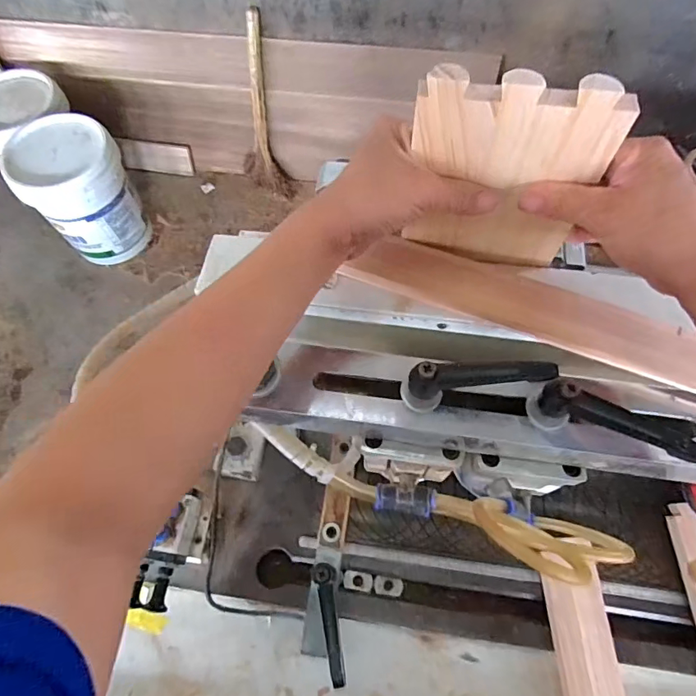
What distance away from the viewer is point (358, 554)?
0.468 m

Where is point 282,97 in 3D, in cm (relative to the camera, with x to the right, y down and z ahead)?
(-21.2, -81.4, 154.8)

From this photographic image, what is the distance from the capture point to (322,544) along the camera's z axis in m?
0.448

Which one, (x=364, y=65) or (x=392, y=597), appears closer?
(x=392, y=597)

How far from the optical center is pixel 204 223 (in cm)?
167.4

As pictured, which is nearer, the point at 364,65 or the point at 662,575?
the point at 662,575

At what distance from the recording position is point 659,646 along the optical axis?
0.423 meters

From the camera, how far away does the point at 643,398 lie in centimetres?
35.4

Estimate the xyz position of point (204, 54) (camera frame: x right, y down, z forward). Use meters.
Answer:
(-0.454, -0.931, 1.513)

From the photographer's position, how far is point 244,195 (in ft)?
5.550

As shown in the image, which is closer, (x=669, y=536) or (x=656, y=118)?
(x=669, y=536)

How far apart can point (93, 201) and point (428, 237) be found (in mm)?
1358

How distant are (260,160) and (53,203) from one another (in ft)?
2.130

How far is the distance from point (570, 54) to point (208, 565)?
64.39 inches

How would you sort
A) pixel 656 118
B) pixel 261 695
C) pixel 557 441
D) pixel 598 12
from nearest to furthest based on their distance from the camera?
pixel 557 441
pixel 261 695
pixel 598 12
pixel 656 118

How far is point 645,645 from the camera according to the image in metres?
0.424

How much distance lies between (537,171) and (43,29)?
1.860m

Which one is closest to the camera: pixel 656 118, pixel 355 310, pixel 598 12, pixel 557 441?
pixel 557 441

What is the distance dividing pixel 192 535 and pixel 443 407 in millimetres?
278

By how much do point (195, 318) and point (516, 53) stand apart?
1.538 meters

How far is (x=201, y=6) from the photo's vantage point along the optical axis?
1.397m

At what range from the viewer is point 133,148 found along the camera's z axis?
1778 millimetres

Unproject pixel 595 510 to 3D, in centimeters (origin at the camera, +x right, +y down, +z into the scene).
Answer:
(25.0, 16.5, 48.3)
